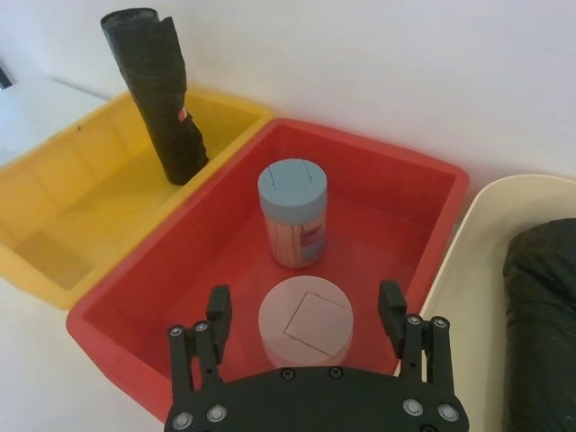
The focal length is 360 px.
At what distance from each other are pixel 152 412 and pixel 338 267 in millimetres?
172

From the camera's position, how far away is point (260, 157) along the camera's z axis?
0.318m

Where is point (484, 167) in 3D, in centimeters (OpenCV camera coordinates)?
(15.6, -3.9, 28.0)

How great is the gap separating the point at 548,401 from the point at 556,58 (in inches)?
7.61

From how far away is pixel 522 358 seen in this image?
21.1cm

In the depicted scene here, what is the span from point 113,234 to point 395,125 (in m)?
0.278

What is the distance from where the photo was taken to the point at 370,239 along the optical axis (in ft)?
1.016

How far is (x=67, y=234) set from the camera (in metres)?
0.340

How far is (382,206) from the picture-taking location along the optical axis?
32.4cm

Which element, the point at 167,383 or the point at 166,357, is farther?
the point at 166,357

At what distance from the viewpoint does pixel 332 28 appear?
271 millimetres

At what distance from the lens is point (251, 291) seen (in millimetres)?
286

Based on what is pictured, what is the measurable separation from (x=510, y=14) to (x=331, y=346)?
0.214m

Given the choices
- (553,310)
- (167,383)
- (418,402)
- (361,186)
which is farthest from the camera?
(361,186)

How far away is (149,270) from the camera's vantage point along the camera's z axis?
0.243m

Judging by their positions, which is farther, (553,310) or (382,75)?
(382,75)

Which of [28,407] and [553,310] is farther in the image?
[28,407]

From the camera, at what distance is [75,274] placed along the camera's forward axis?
0.310m

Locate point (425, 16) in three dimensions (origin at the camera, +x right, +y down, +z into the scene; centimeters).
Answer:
(8.9, -13.1, 23.1)

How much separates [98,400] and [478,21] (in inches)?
13.81

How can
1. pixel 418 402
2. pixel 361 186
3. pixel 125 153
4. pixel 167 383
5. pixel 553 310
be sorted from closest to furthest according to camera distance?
1. pixel 418 402
2. pixel 167 383
3. pixel 553 310
4. pixel 361 186
5. pixel 125 153

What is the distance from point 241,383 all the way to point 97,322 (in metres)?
0.152

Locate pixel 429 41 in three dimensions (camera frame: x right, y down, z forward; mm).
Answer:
(96, -119, 240)
